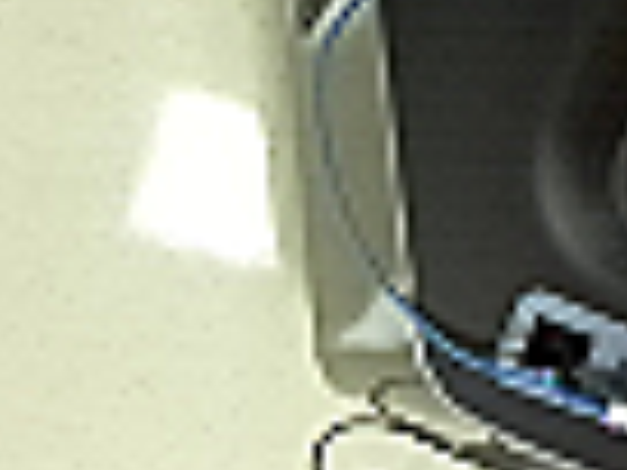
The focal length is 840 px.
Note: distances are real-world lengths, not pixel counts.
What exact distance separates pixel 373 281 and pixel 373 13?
0.14 m

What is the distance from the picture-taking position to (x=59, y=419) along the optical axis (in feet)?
2.65

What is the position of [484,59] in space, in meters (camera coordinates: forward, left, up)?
(0.407, -0.084, 0.088)

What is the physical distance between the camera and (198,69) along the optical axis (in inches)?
29.13

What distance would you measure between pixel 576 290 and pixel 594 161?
7.1 cm

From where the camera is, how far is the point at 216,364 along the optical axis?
0.81 metres

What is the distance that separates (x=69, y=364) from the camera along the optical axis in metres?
0.80

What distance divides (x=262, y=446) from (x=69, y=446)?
0.538 ft

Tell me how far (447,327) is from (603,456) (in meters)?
0.12

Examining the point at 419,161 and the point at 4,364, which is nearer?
the point at 419,161

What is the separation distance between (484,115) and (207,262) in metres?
0.42

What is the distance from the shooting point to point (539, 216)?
423mm

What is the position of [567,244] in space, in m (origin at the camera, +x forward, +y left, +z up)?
(0.427, -0.133, -0.006)

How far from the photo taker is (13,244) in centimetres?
77.1

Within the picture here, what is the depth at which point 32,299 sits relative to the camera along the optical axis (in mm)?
783

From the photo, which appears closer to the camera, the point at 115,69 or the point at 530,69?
the point at 530,69

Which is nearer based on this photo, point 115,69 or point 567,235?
point 567,235

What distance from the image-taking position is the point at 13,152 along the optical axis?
752 millimetres

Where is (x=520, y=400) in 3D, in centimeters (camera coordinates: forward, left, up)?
(43.7, -10.9, -8.8)

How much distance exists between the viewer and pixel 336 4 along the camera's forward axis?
46.0cm

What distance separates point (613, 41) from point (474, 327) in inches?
6.49
